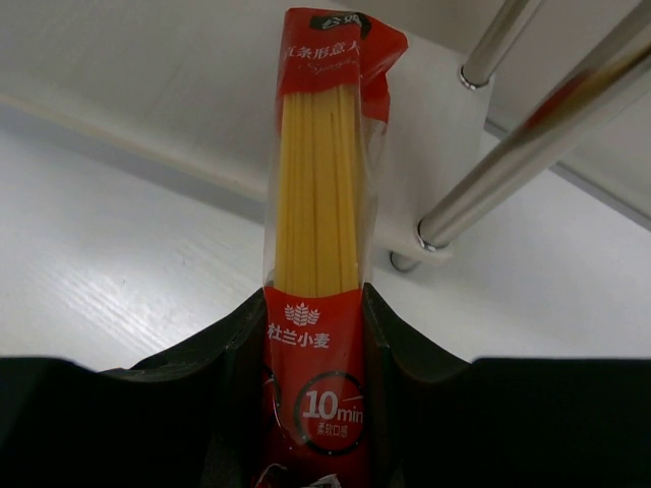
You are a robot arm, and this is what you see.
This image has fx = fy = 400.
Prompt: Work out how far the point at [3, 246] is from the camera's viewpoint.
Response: Somewhere near 30.3 centimeters.

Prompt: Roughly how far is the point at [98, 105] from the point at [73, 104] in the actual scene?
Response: They're about 1.6 centimeters apart.

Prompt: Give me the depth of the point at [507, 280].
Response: About 36.5 centimeters from the camera.

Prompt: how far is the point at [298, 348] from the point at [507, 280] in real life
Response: Approximately 30.5 centimeters.

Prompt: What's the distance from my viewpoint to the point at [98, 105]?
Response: The depth is 28.4 centimeters.

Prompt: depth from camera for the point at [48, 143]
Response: It's 33.7 centimeters away.

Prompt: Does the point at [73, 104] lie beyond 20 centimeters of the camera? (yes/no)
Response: yes

